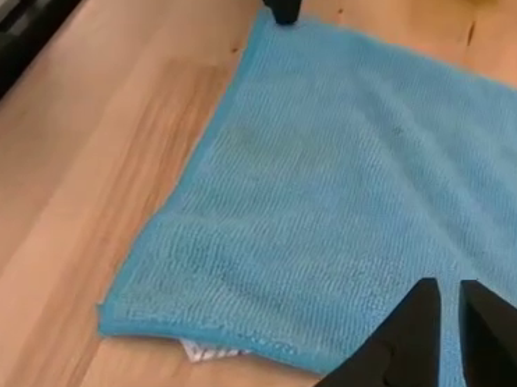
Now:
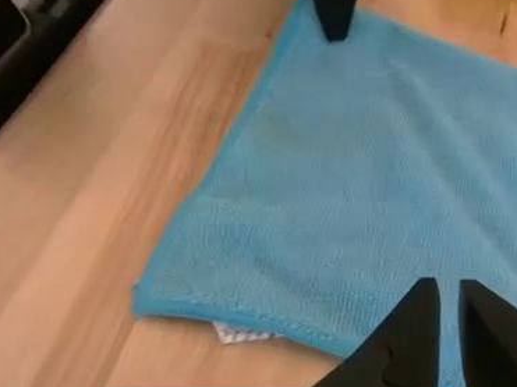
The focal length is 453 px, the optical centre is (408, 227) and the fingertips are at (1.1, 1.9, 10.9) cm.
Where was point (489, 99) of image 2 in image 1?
[458, 108]
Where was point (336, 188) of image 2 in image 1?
[305, 201]
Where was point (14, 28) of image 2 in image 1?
out of view
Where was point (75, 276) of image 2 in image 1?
[38, 297]
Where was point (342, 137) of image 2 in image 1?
[310, 149]
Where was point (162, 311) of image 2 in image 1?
[128, 329]
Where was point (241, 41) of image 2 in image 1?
[207, 54]
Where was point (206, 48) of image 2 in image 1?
[171, 66]
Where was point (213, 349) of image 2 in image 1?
[181, 367]
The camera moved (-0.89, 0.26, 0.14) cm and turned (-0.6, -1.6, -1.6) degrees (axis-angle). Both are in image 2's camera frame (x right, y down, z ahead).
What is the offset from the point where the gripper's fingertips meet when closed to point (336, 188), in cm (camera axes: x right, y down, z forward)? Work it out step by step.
In image 1: (305, 201)
Lens distortion: small
Corrected for the turn = (305, 201) rotated by (0.6, 1.6, 1.6) degrees = (319, 194)
Disparity in x = 319 - 336 = -17 px
Pixels from centre = 319 - 408 = -89 px
Depth = (focal length * move right - pixels from centre * move ahead) / disparity = (453 * (-0.89) - (-89) * 0.14) / (-17) = (-403.17 - (-12.46)) / (-17) = -390.71 / (-17) = 23.0 cm
Right of the camera = (x - centre x) * depth / focal length = (336 - 408) * 23.0 / 453 = -3.7 cm
Down from the camera = (y - centre y) * depth / focal length = (188 - 227) * 23.0 / 453 = -2.0 cm
From the fingertips = (right, down, depth) - fingertips = (-3.7, -2.0, 23.0) - (1.1, 1.9, 10.9) = (-4.8, -3.9, 12.1) cm
Between the fingers? no
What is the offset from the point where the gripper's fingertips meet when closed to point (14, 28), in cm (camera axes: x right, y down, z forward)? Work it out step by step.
In image 1: out of view, so can't triangulate
Depth by eye ~ 20.5 cm
Right of the camera ~ -18.1 cm
Down from the camera ~ -9.1 cm
From the fingertips = (right, down, depth) - fingertips = (-18.1, -9.1, 20.5) - (1.1, 1.9, 10.9) = (-19.2, -11.0, 9.6) cm
Between the fingers? no
